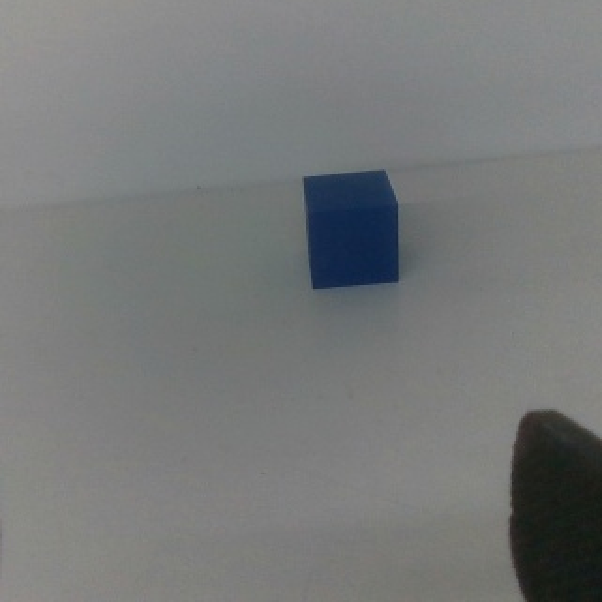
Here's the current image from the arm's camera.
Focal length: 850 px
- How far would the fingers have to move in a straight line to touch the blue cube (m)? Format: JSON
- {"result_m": 0.385}
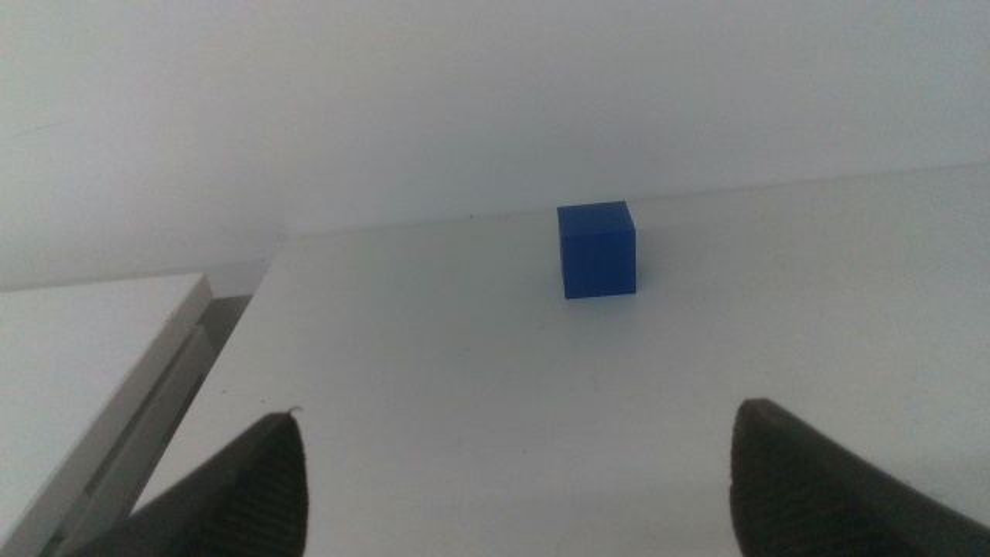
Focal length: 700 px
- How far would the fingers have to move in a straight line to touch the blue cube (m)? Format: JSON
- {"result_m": 0.386}
